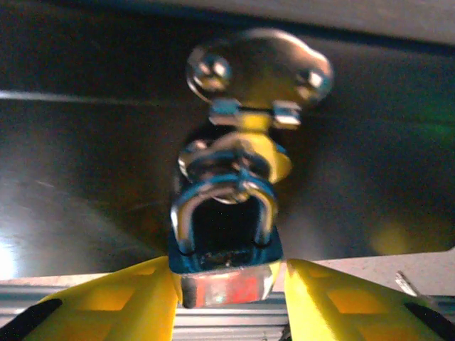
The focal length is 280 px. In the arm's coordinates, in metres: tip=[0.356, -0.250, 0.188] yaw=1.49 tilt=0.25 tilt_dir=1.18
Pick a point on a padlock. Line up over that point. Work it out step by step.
Padlock: pixel (224, 283)
Where the gripper would land: (185, 107)
Offset right in the image: about -0.005 m (as if seen from straight overhead; perspective puts the point's pixel right of the landing spot)
Offset up in the image: about 0.009 m (as if seen from straight overhead; perspective puts the point's pixel below the landing spot)
Image right, in the arm's axes = (cos(yaw), sin(yaw)) = (cos(1.49), sin(1.49)) = (0.081, 0.997)
Image up, in the arm's axes = (-sin(yaw), cos(yaw)) = (-0.997, 0.081)
Move = offset right * image right + offset up * image up = -0.005 * (0.081, 0.997) + 0.009 * (-0.997, 0.081) = (-0.009, -0.004) m
Goal = tip + move = (0.356, -0.250) + (-0.009, -0.004) = (0.347, -0.254) m
Distance to move = sqrt((-0.009)^2 + (-0.004)^2) = 0.010 m
Lined up before moving (within 0.02 m)? 0.010 < 0.02, so yes
